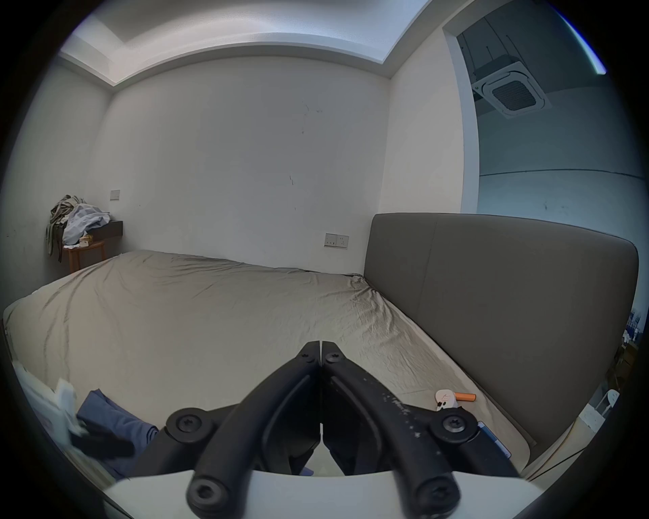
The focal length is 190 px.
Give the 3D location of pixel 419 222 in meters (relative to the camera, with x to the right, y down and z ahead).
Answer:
(0.434, -0.173, 0.803)

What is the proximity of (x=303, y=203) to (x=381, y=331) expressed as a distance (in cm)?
101.7

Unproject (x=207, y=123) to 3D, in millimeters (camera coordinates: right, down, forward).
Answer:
(-940, -1096, 1088)

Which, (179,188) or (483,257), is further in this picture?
(179,188)

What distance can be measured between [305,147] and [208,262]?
109.8cm

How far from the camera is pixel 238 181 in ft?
4.080

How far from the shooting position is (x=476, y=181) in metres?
0.616

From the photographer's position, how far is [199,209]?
4.060ft

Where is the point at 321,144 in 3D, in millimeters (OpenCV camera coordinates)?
(-23, -868, 1267)

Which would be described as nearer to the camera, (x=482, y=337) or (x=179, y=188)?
(x=482, y=337)

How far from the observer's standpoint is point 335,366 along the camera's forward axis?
7.9 cm

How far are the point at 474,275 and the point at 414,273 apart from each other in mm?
336

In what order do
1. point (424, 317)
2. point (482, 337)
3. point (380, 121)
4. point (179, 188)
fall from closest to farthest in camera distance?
point (482, 337) < point (424, 317) < point (179, 188) < point (380, 121)

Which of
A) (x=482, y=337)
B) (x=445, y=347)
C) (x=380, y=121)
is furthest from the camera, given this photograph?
(x=380, y=121)

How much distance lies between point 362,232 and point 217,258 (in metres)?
1.141

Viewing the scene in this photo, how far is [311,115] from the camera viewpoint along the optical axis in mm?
1204

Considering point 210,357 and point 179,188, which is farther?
point 179,188

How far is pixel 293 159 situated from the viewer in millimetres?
1268

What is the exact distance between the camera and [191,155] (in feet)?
3.702

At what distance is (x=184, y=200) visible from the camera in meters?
1.198

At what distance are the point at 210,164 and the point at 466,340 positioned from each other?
1.791m

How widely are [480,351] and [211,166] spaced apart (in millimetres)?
1823

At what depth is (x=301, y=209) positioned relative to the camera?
4.443 ft
